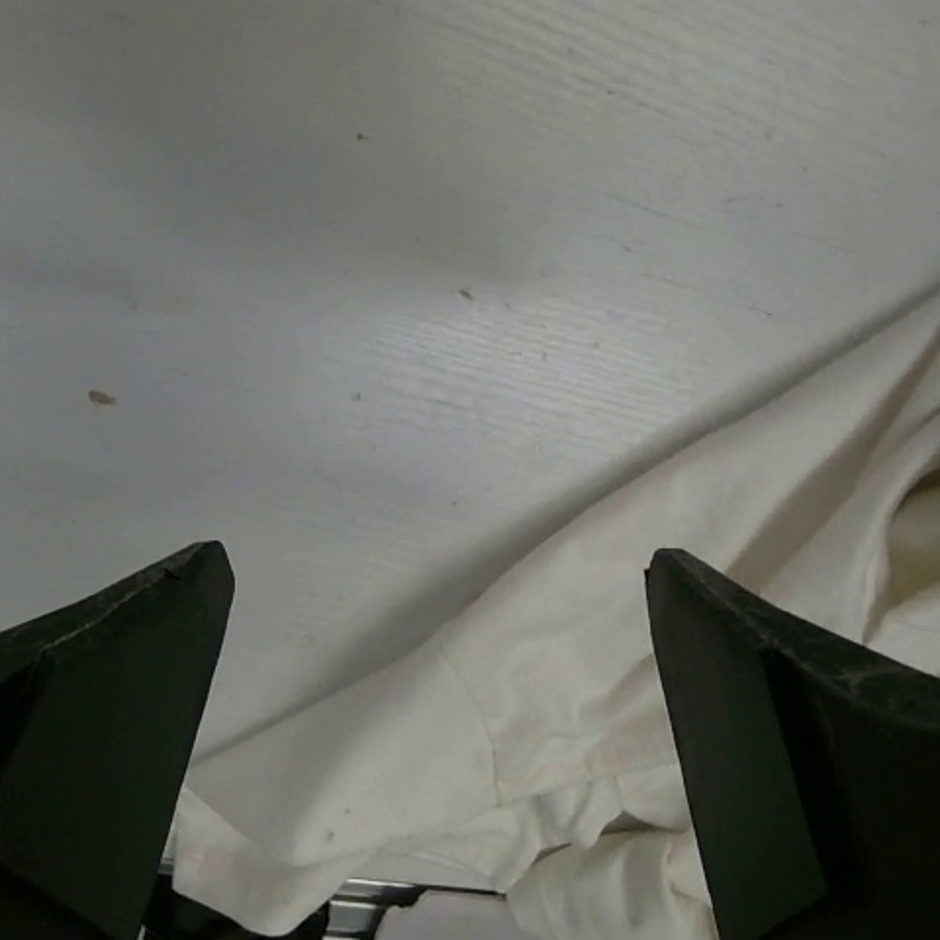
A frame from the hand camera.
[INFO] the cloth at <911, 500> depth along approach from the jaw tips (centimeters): 6.6
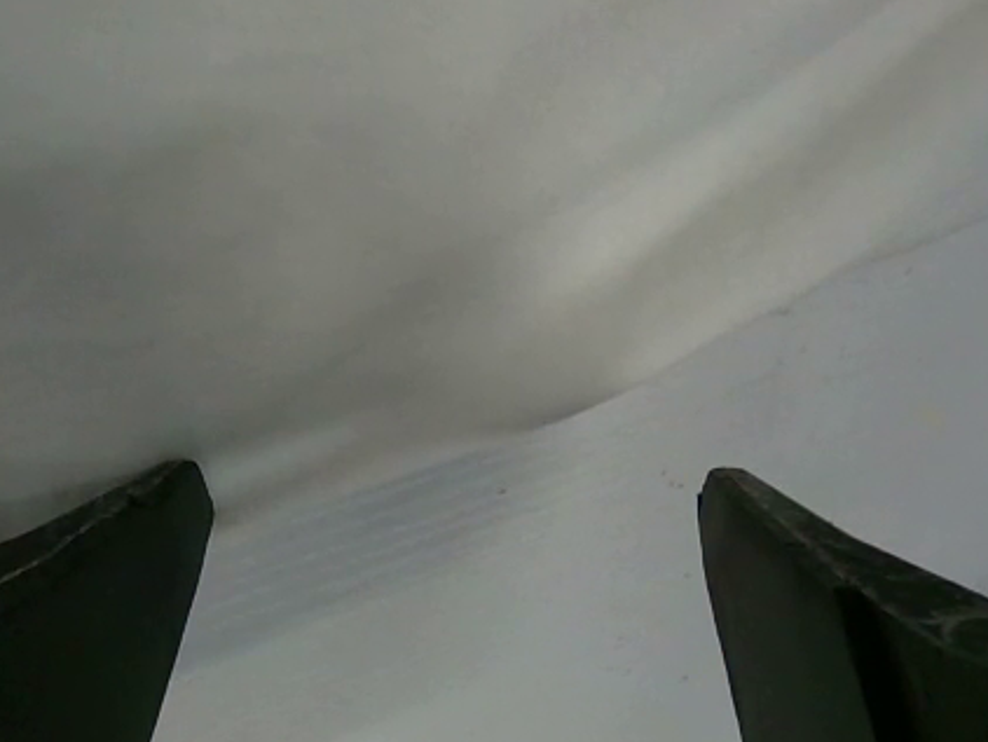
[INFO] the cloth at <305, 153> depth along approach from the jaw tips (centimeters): 2.5
